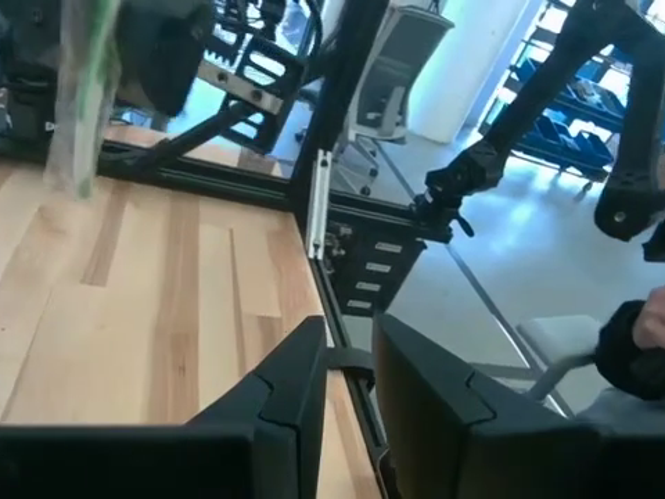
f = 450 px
The spot at pixel (x=265, y=63) lies at roughly 0.25 meters from the camera.
The front-to-back separation from the spot at pixel (x=536, y=422) back to the spot at pixel (x=187, y=388) is 0.30 meters.
The depth at the spot at pixel (x=529, y=254) is 3.07 meters.
In the depth comparison of the spot at pixel (x=516, y=374) and the spot at pixel (x=430, y=194), the closer one is the spot at pixel (x=430, y=194).
The depth of the spot at pixel (x=42, y=136) is 0.53 meters.
The straight-line distance between the spot at pixel (x=265, y=63) and the spot at pixel (x=516, y=374) is 1.98 meters.
